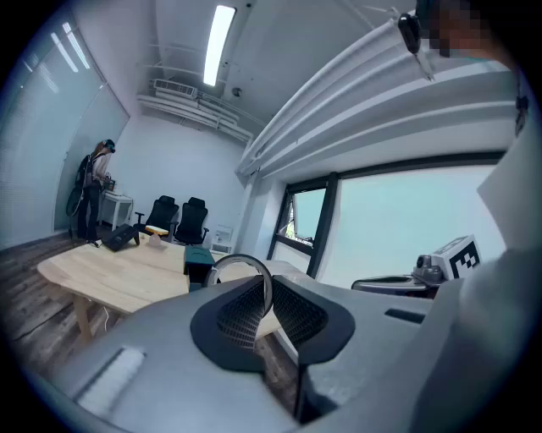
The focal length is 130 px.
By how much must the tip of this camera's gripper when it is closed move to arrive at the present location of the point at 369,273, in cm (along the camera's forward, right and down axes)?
(72.5, 81.1, 43.4)

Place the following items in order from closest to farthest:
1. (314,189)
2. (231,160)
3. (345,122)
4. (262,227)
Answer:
(345,122), (314,189), (262,227), (231,160)

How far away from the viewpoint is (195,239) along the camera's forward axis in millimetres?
2095

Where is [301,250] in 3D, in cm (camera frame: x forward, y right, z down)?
(151.0, 38.5, 44.8)

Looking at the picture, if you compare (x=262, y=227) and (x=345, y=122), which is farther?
(x=262, y=227)

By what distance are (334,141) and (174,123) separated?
325.9 cm

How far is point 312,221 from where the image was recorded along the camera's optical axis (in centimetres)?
180.2

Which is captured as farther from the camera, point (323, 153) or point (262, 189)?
point (262, 189)

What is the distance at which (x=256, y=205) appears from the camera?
8.296ft

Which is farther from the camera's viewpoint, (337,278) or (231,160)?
(231,160)

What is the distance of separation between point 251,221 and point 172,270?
199.9 cm

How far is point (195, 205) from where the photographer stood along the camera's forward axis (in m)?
2.392

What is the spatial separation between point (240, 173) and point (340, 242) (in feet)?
8.449

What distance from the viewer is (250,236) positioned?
2.364 meters

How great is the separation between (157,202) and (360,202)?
3176 mm

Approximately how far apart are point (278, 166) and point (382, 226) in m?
1.698

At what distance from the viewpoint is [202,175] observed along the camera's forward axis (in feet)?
8.317

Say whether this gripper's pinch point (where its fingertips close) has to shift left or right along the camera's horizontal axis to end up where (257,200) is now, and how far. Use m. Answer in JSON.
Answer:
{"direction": "left", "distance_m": 0.244}

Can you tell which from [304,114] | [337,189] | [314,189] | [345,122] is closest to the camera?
[345,122]

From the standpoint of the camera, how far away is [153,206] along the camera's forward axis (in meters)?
1.956

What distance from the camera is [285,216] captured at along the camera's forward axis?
213.6cm

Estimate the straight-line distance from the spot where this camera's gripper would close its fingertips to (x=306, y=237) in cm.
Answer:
189.2

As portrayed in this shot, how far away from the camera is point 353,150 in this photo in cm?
86.5

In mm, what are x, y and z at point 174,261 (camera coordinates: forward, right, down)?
(579, -515, 259)

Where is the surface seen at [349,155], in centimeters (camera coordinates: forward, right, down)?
(94.6, 69.0, -51.4)

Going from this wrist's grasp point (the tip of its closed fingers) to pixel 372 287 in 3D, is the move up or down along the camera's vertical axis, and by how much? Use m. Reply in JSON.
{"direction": "down", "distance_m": 0.049}

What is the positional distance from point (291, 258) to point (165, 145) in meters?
3.300
